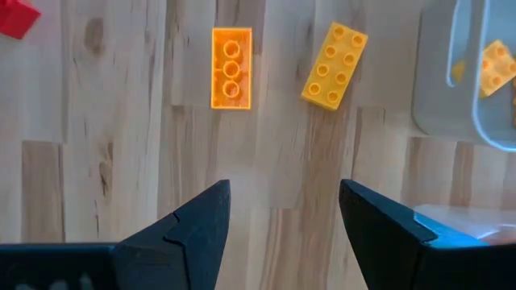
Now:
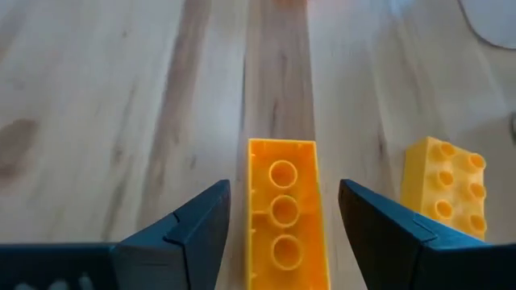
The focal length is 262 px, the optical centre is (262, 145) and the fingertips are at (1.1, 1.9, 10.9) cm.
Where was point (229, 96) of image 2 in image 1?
out of view
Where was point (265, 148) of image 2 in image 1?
[222, 33]
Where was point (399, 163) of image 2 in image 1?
[320, 40]
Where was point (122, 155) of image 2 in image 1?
[150, 38]
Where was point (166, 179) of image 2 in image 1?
[174, 54]
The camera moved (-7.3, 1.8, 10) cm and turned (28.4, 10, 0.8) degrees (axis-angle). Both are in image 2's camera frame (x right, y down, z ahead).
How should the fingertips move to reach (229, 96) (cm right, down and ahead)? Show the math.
In image 1: out of view, so can't triangulate
Estimated depth ≈ 15.4 cm
Right of the camera = (x − centre x) × depth / focal length = (229 − 262) × 15.4 / 262 = -1.9 cm
Down from the camera = (y − centre y) × depth / focal length = (96 − 145) × 15.4 / 262 = -2.9 cm
From the fingertips = (right, down, depth) − fingertips = (-1.9, -2.9, 15.4) − (1.1, 1.9, 10.9) = (-3.0, -4.8, 4.5) cm
Between the fingers? no
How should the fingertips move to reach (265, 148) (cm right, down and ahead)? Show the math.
In image 1: (222, 33)
Lens distortion: small
With the camera's turn undone = (222, 33) rotated by (-28.4, -10, -0.8) degrees = (177, 169)
Shift in x = 177 − 265 = -88 px
Pixels from centre = 177 − 262 = -85 px
Depth = (focal length × move right − pixels from centre × move ahead) / shift = (262 × (-7.3) − (-85) × 10) / (-88) = (-1912.6 − (-850)) / (-88) = -1062.6 / (-88) = 12.1 cm
Right of the camera = (x − centre x) × depth / focal length = (265 − 262) × 12.1 / 262 = 0.1 cm
Down from the camera = (y − centre y) × depth / focal length = (148 − 145) × 12.1 / 262 = 0.1 cm
From the fingertips = (right, down, depth) − fingertips = (0.1, 0.1, 12.1) − (1.1, 1.9, 10.9) = (-1.0, -1.8, 1.2) cm
Between the fingers? no
